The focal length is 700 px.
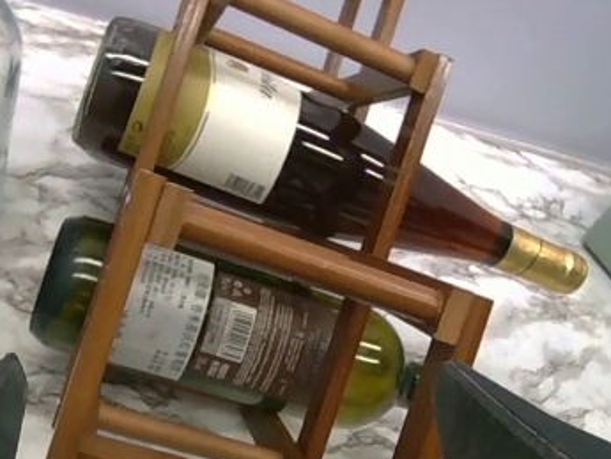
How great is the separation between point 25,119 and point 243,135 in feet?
0.88

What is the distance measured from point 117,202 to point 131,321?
20.4 cm

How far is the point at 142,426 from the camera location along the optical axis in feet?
1.05

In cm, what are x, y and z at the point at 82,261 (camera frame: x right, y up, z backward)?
(-11.1, -1.6, -34.0)

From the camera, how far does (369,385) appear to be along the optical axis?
1.277 feet

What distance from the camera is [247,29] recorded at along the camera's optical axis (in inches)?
27.84

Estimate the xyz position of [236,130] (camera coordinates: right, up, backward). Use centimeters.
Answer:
(-3.5, 5.0, -35.4)

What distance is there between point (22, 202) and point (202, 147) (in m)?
0.20

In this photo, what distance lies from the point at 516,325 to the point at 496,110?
0.31 metres

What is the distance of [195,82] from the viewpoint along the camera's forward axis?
0.35 metres

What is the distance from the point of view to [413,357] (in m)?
0.55

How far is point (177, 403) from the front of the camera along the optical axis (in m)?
0.43

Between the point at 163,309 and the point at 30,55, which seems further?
the point at 30,55

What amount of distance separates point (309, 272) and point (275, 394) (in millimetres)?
158

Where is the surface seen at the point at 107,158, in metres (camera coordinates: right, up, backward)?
(-0.105, 0.037, -0.363)

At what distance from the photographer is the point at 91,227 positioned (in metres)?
0.36

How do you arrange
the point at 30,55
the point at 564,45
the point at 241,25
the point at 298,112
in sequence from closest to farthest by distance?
the point at 298,112, the point at 30,55, the point at 241,25, the point at 564,45

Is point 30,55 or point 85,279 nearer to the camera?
point 85,279

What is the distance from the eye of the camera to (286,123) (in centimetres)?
36.3

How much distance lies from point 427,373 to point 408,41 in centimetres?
56.1

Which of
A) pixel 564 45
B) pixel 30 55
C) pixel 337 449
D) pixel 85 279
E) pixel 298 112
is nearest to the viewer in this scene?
pixel 85 279

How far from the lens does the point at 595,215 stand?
0.83 meters

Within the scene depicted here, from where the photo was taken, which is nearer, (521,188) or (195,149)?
(195,149)
